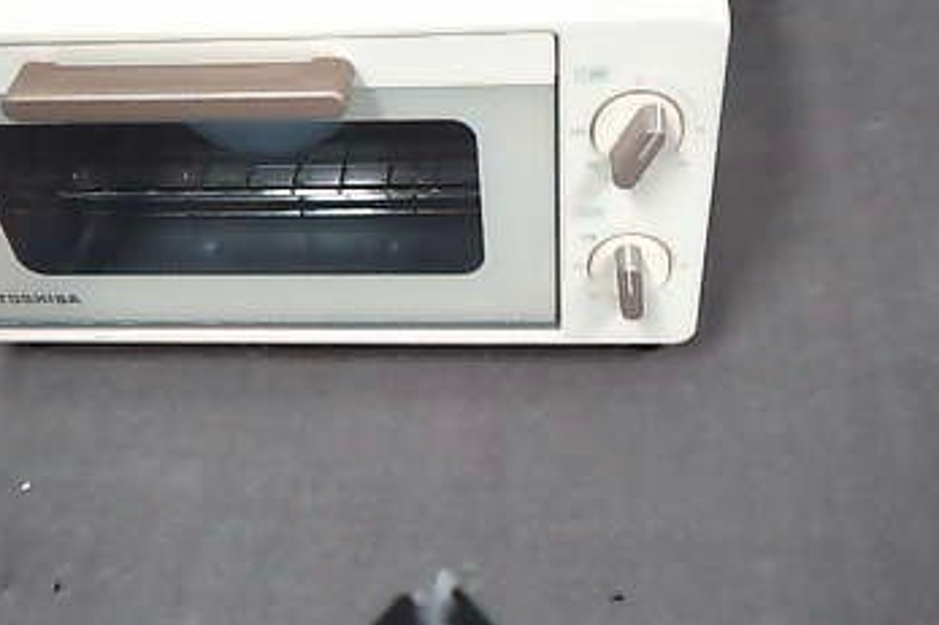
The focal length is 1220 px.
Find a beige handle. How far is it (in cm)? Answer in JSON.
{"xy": [261, 90], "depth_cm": 46.2}
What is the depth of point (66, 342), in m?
0.643
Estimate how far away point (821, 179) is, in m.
0.698
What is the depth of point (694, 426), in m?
0.585
